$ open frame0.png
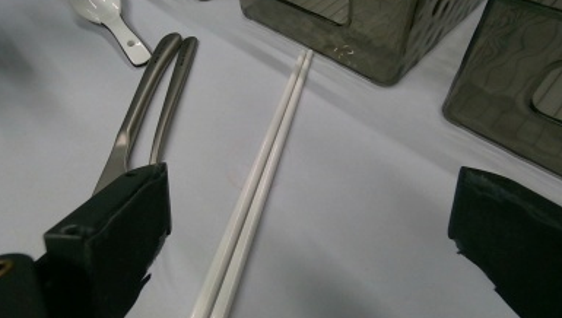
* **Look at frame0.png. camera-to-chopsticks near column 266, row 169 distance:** 17.6 centimeters
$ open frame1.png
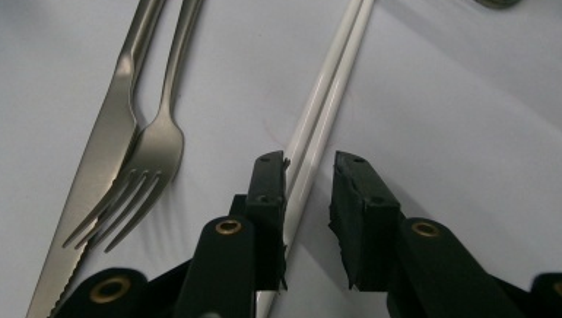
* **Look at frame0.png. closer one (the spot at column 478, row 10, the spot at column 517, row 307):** the spot at column 517, row 307
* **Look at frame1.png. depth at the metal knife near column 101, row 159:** 13.6 centimeters
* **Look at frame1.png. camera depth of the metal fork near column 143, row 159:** 13.2 centimeters
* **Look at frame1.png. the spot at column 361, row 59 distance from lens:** 13.7 centimeters
